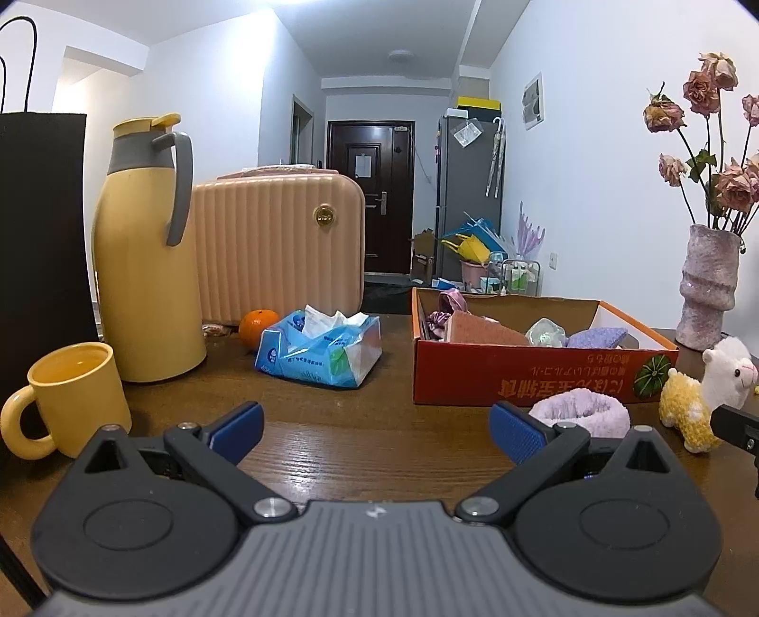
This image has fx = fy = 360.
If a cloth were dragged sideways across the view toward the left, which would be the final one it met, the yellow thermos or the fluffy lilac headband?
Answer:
the yellow thermos
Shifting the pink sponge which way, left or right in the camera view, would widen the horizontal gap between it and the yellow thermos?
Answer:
right
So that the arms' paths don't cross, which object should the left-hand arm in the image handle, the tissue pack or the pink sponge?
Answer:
the tissue pack
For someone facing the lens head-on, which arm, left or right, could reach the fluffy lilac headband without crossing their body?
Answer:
left
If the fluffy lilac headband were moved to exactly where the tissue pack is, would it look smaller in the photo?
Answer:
yes
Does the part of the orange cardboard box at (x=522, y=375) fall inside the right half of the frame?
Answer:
yes
